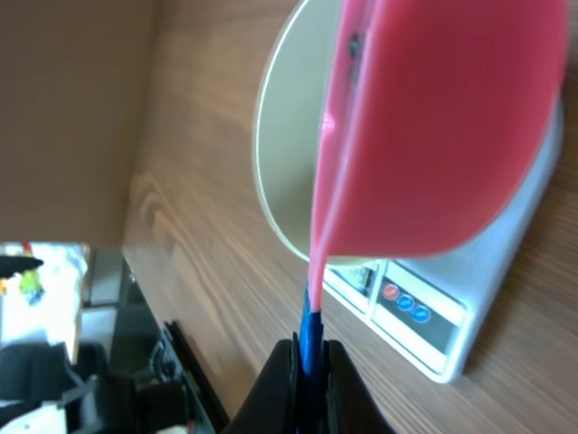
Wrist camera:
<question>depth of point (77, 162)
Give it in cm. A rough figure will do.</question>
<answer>87cm.</answer>
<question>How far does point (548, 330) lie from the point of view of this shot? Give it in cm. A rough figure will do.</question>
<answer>21cm.</answer>
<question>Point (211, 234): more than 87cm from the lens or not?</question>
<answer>No.</answer>
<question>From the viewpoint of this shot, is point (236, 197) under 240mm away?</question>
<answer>No.</answer>
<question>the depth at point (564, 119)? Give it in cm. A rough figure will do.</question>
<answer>About 21cm from the camera.</answer>
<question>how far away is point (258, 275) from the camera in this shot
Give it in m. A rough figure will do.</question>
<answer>Looks like 0.46m.</answer>
